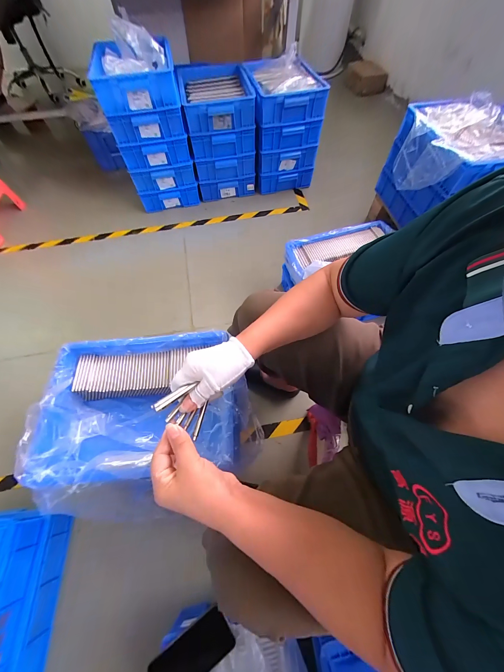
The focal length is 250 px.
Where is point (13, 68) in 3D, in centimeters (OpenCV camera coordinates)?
(-147.0, -164.8, 152.8)

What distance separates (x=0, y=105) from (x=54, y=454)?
206.6 centimetres

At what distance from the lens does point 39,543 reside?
59.2cm

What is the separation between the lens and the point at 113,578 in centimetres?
68.4

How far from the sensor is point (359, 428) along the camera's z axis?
0.36 metres

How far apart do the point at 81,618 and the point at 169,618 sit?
224mm

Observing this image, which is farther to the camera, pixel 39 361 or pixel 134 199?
pixel 134 199

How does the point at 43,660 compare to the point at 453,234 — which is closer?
the point at 453,234

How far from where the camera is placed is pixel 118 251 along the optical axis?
1.20 meters

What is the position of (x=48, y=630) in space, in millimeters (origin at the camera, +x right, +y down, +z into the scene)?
(-477, 691, 582)

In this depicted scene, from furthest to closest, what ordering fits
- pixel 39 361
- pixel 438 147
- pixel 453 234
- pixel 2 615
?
1. pixel 39 361
2. pixel 438 147
3. pixel 2 615
4. pixel 453 234

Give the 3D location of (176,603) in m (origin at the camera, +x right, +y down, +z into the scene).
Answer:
(-0.198, 0.705, 0.655)

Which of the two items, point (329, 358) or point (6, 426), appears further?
point (6, 426)

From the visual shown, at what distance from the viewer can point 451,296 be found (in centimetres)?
21.4

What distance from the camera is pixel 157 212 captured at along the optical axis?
126.9 cm

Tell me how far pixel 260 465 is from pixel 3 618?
1.994 feet

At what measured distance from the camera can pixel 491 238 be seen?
0.636ft

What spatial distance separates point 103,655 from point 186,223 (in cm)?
146.8

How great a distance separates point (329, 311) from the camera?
40.2 centimetres

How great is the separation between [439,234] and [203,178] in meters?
1.25

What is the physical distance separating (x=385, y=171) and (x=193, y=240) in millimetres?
888

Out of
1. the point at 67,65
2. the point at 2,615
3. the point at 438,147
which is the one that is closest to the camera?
the point at 2,615

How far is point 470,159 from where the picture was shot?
2.399 feet
